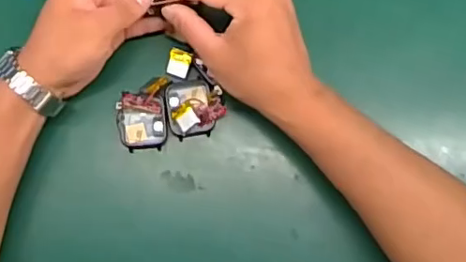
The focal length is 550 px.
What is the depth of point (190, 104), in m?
0.431
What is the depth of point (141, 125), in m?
0.432
